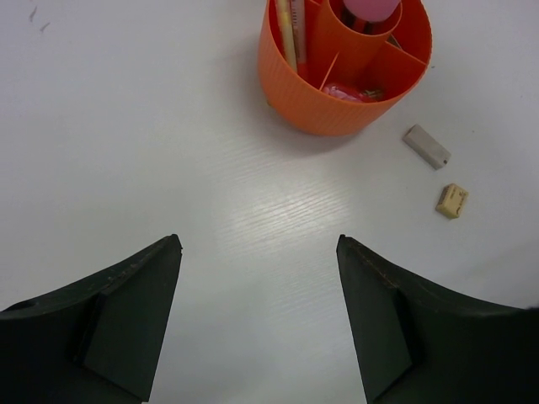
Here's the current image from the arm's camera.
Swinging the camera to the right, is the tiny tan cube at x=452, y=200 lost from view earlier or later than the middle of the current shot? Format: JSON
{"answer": "later"}

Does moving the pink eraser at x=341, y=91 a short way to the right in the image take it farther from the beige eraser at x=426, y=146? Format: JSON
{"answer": "no"}

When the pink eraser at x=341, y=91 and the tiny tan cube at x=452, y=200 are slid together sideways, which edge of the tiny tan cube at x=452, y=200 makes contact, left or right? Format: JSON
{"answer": "left"}

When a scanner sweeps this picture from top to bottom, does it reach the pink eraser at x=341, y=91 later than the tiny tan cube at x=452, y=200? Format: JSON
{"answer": "no"}

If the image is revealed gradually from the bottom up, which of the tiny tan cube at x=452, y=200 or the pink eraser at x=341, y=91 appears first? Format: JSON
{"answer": "the tiny tan cube"}

